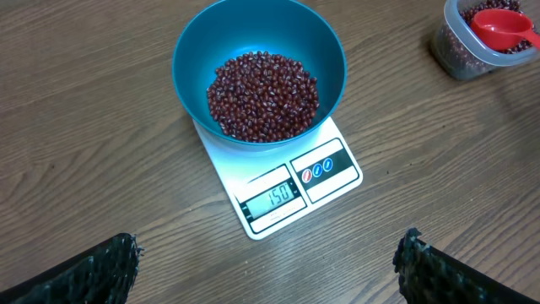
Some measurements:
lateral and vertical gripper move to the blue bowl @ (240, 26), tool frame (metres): left: 0.035 and up: 0.064
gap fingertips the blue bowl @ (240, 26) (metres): 0.285
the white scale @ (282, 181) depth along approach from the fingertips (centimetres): 20.1
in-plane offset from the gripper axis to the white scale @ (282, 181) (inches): right: 0.5 and down: 3.8
